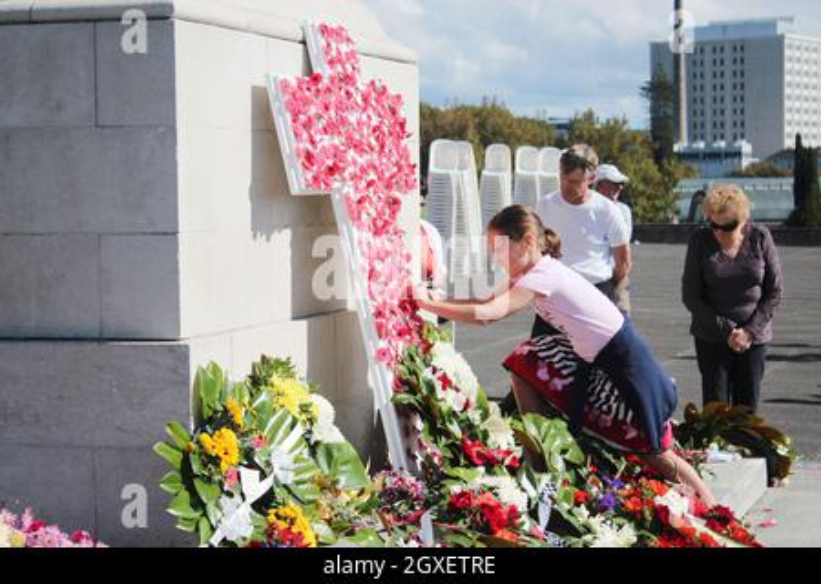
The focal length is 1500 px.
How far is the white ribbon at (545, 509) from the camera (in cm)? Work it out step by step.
Edges: (546, 488), (542, 530)
Real size ≈ 17.3 cm
Size in the image = √((546 − 542)² + (530 − 488)²) = 42 px
Distance from the camera = focal length × real size ÷ size in the image = 1500 × 17.3 ÷ 42 = 617.9 cm
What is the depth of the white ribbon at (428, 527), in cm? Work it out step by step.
Edges: (424, 512), (430, 546)
Real size ≈ 13.3 cm
Size in the image = √((430 − 424)² + (546 − 512)²) = 35 px
Distance from the camera = focal length × real size ÷ size in the image = 1500 × 13.3 ÷ 35 = 570.0 cm
